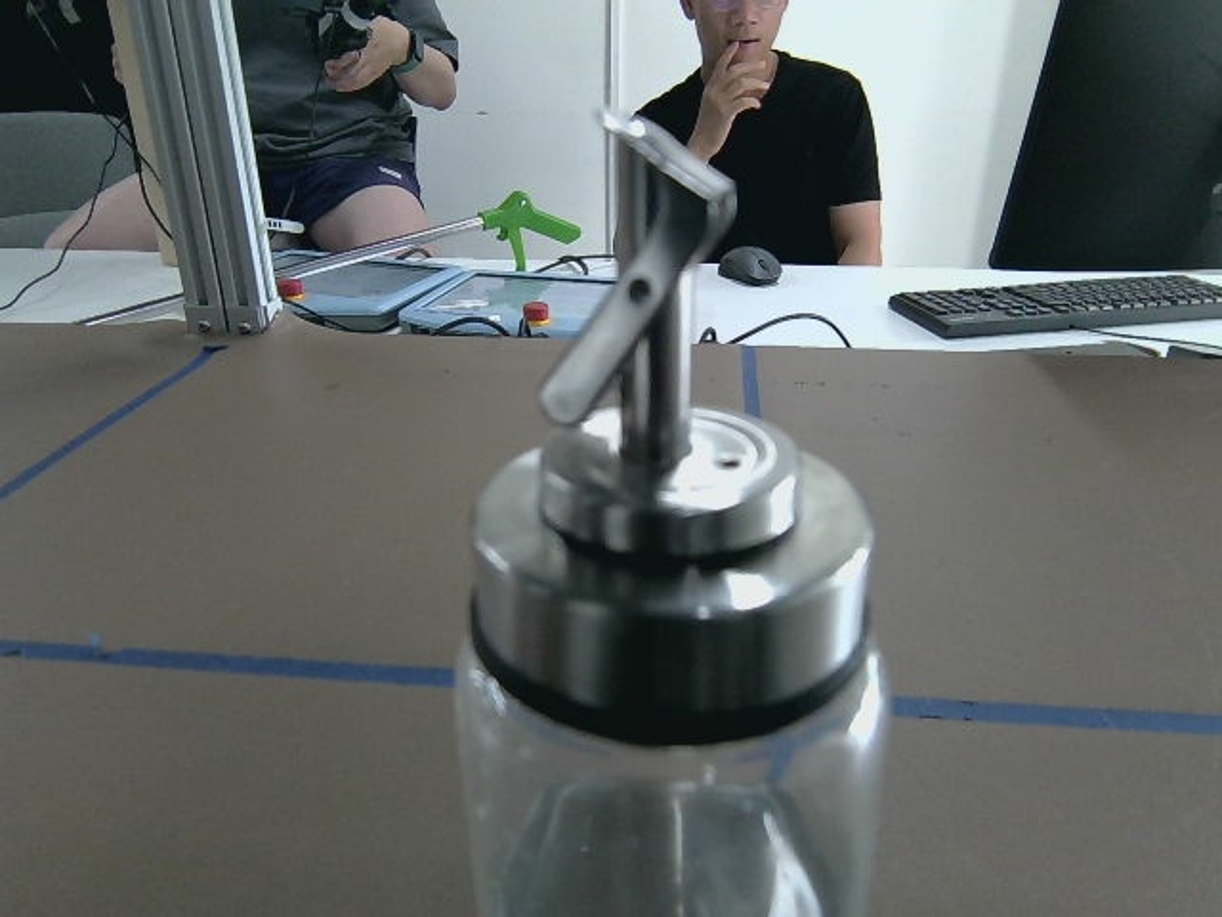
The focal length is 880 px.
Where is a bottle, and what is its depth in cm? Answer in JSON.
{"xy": [673, 692], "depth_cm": 9.5}
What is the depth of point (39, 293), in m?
1.194
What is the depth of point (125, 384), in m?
0.608
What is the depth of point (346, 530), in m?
0.433
